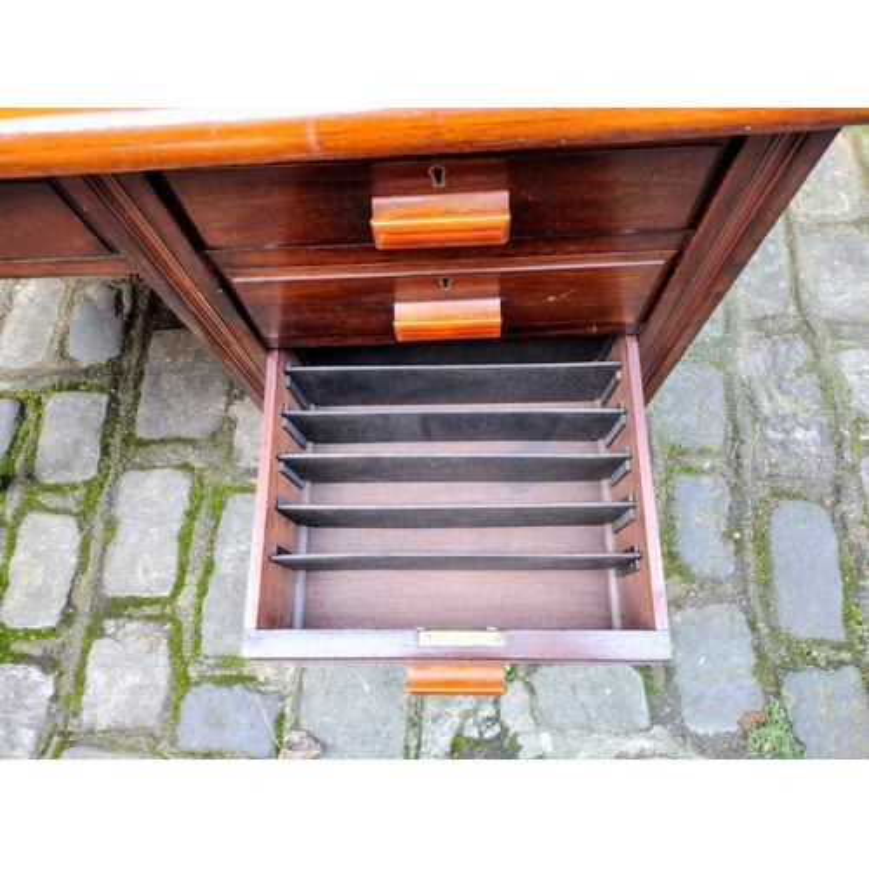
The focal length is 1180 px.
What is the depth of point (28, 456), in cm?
122.5
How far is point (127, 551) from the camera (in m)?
1.177
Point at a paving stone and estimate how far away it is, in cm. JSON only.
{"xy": [228, 579], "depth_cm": 116.5}
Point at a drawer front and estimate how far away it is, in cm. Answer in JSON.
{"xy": [515, 289], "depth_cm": 89.0}
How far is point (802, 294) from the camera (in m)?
1.273
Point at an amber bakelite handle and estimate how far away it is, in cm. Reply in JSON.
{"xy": [440, 219], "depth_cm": 76.1}
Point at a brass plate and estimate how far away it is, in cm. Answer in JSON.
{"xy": [463, 638], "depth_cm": 85.8}
